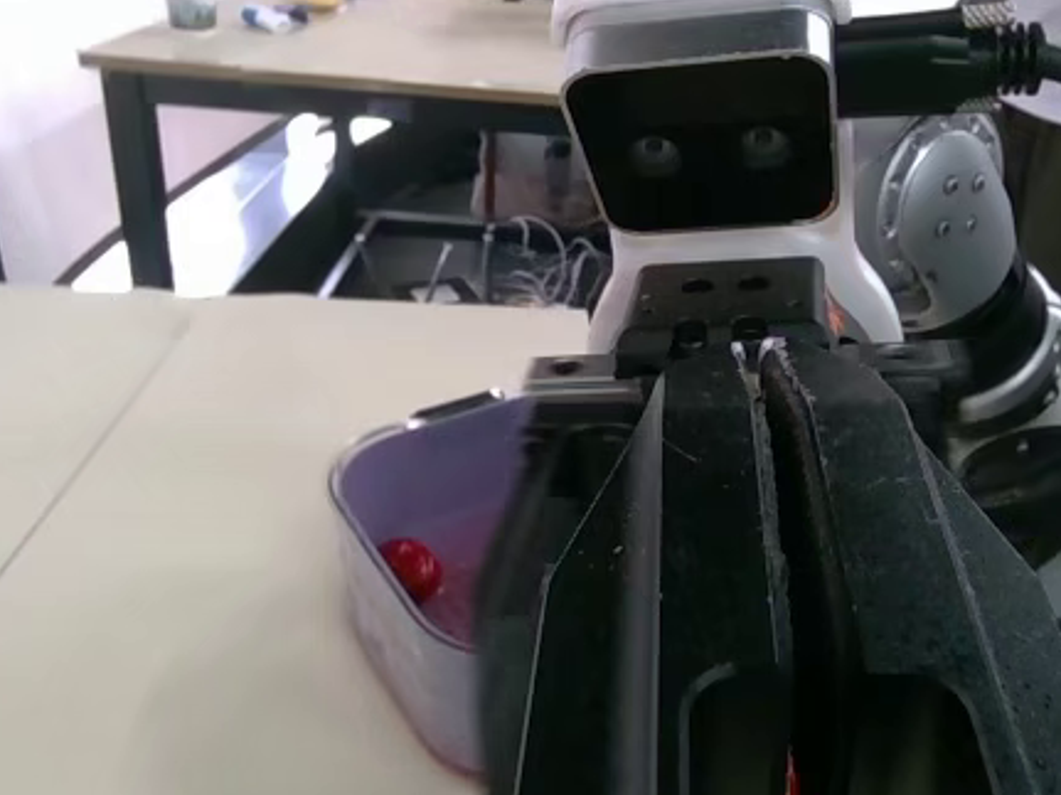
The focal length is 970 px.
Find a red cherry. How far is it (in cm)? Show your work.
Position in the image: (429, 572)
Edge pixels: (396, 540), (434, 591)
Apparent span = sqrt((434 - 396)^2 + (591 - 540)^2) = 64 px
Physical span: about 2.7 cm
Distance = focal length * physical span / apparent span = 970 * 2.7 / 64 = 40.9 cm
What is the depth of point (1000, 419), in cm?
31.6
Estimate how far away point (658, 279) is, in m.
0.172
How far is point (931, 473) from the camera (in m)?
0.069
